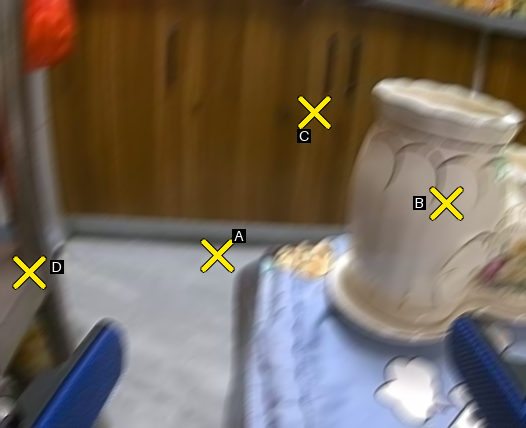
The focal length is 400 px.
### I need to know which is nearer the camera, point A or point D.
Pretty sure it's point D.

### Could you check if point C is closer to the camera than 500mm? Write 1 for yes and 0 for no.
0

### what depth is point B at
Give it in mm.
183mm, roughly.

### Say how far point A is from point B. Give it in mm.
About 1067mm apart.

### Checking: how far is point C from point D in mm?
roughly 844mm

